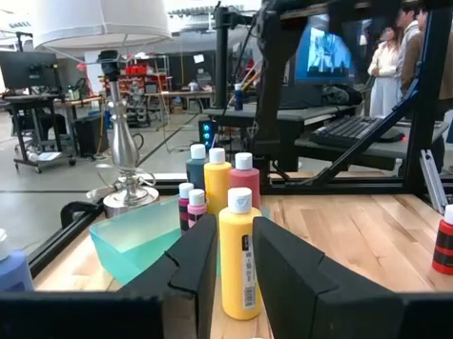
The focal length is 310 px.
Q: Which is closer to the manipulator's fingertips, the magenta bottle at (243, 174) or the yellow bottle at (240, 293)? Reply in plain English.
A: For the magenta bottle at (243, 174) versus the yellow bottle at (240, 293), the item nearer the tool tip is the yellow bottle.
